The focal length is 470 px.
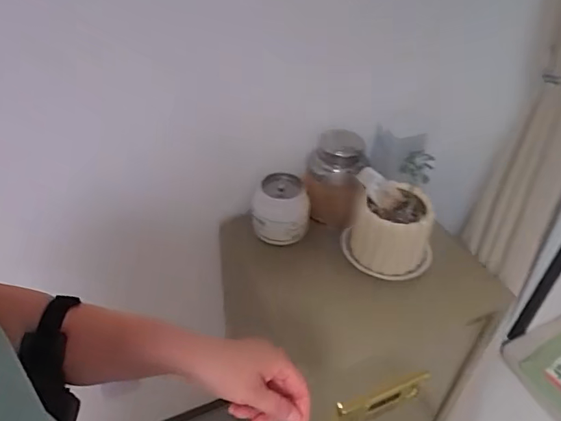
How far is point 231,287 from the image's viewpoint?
0.935 m

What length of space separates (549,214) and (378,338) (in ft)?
1.303

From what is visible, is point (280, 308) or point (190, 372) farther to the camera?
point (280, 308)

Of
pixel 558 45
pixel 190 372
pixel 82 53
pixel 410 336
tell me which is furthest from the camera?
pixel 410 336

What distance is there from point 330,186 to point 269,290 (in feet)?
0.773

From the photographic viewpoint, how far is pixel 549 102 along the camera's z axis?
0.728 meters

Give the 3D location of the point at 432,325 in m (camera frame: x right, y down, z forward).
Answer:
(0.283, 0.215, 0.868)

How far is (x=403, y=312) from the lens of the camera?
875mm

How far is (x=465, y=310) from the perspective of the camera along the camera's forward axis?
0.868 metres

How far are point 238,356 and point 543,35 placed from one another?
2.166ft

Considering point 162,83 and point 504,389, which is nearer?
point 162,83

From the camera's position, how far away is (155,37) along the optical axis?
0.646 meters

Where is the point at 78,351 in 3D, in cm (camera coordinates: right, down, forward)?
(-19.0, 13.3, 43.8)

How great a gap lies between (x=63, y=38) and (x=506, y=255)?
87.5 cm

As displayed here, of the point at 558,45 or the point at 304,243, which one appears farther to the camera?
the point at 304,243

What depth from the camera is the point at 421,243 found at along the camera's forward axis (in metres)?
0.828

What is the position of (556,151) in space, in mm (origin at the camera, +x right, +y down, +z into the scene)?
(467, -101, 789)

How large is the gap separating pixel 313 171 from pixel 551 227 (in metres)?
0.466

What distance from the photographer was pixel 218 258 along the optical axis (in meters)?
0.934

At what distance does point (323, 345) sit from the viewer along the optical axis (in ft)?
2.890

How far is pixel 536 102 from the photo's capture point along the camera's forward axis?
738 mm

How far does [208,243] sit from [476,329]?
1.772 ft

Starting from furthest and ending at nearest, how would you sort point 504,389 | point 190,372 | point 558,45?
point 504,389
point 558,45
point 190,372
